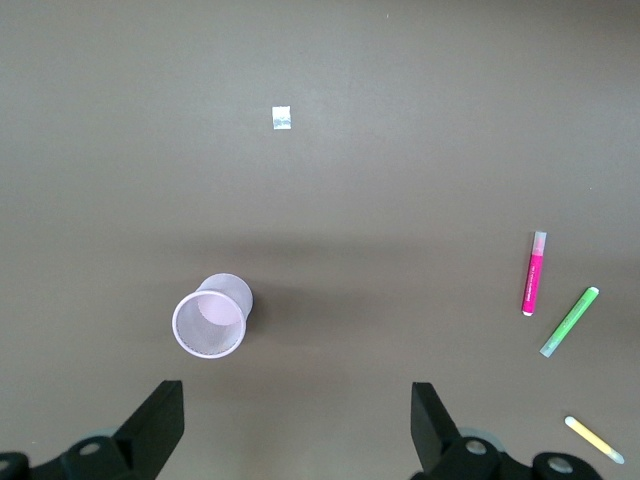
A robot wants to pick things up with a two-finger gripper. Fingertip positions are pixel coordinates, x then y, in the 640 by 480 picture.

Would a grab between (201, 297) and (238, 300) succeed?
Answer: No

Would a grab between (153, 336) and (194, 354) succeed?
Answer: No

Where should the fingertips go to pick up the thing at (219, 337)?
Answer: [[176, 295], [216, 317]]

